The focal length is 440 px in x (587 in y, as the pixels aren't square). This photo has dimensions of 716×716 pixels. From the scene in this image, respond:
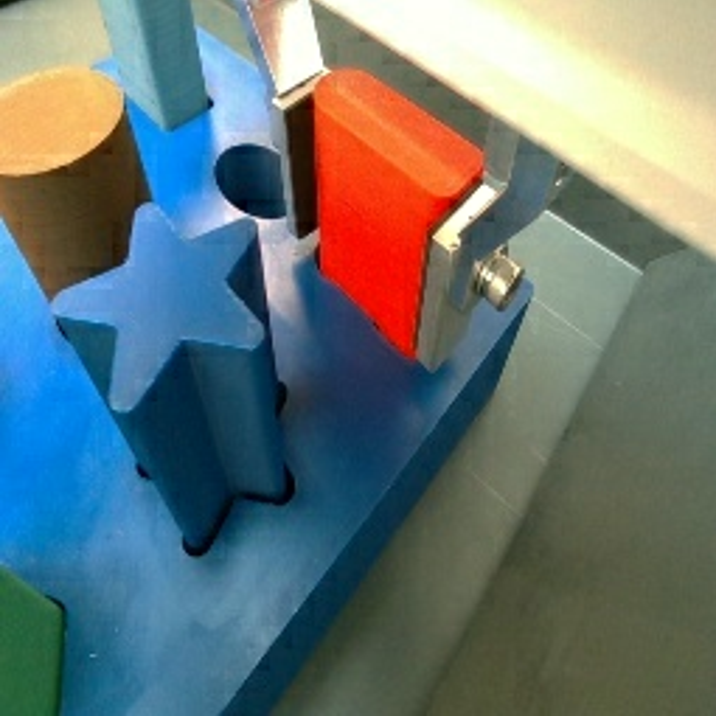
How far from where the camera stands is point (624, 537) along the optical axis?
0.442 feet

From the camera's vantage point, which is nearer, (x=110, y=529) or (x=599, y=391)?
(x=110, y=529)

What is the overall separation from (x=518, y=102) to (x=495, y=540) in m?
0.131

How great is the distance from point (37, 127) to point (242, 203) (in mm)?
111

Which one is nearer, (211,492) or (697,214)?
(697,214)

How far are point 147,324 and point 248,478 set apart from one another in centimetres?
4.1

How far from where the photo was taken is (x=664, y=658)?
107mm

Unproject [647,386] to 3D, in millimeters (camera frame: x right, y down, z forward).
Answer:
(114, 8, 173)

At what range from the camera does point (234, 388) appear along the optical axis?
96 millimetres

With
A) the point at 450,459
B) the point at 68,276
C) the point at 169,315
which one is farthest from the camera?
the point at 450,459

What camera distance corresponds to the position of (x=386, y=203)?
0.388 ft

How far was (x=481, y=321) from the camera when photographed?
15.9cm

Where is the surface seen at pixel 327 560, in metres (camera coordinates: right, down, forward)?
(-0.008, 0.040, 0.116)

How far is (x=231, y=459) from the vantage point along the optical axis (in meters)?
0.111

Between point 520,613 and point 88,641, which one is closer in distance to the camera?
point 88,641

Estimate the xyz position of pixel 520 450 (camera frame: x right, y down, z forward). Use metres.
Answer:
(0.070, 0.030, 0.188)

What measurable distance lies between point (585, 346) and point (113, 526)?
0.679 feet

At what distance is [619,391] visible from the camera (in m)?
0.181

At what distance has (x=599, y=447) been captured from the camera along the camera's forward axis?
0.547ft

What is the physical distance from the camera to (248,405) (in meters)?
0.099

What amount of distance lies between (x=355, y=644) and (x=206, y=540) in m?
0.065

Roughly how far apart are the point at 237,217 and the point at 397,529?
0.371ft

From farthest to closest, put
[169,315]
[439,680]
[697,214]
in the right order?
[439,680] → [169,315] → [697,214]
